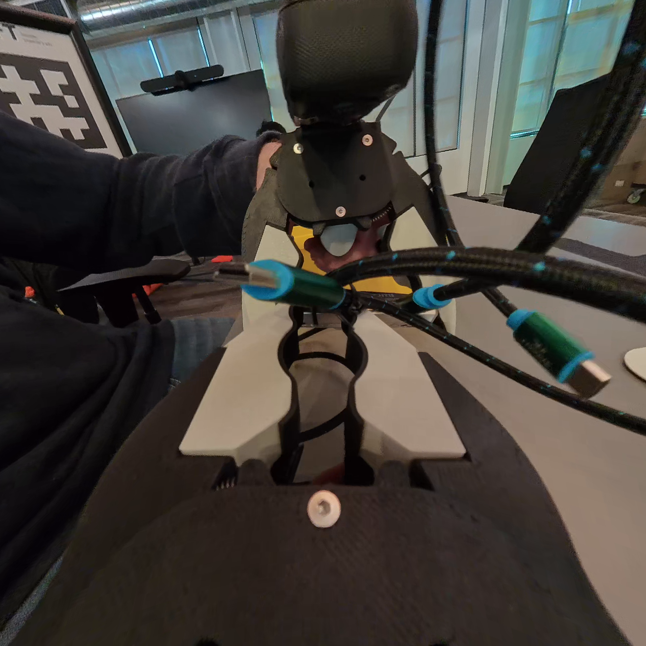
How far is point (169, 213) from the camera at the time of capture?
0.305m

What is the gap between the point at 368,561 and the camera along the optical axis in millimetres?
43

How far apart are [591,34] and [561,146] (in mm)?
5120

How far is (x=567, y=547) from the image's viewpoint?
1.92 inches

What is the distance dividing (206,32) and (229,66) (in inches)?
16.48

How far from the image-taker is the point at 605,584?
12.9 cm

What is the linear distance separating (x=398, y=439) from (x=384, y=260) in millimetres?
51

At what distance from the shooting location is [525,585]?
0.041 meters

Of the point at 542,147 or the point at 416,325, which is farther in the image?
the point at 542,147

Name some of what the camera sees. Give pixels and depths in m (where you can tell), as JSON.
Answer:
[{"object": "yellow bin", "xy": [368, 283]}, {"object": "grey table", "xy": [579, 471], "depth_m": 0.172}, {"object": "dark sleeve", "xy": [140, 206], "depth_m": 0.310}]

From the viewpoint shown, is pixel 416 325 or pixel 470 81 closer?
pixel 416 325

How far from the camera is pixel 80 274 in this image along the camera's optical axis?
70.9 centimetres

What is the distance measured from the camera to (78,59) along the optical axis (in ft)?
1.875

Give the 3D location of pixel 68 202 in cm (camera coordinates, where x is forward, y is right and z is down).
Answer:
(29.4, -27.6, -13.0)

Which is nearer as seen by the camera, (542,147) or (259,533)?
(259,533)

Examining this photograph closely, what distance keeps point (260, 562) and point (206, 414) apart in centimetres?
3.7

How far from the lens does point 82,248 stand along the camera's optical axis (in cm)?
32.4

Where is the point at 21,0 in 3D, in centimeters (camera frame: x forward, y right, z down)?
(293.0, -326.0, -348.6)
